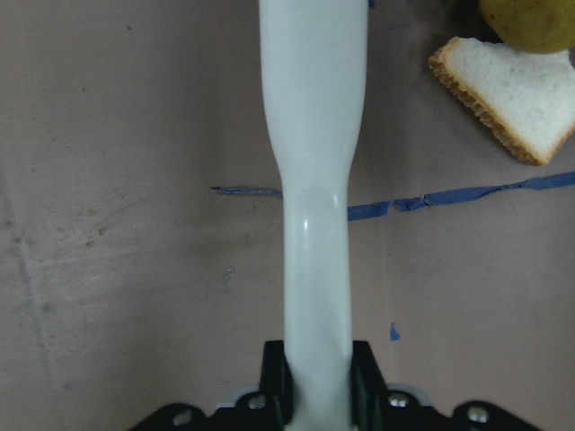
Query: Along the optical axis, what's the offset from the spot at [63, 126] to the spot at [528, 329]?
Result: Roughly 4.5 centimetres farther from the camera.
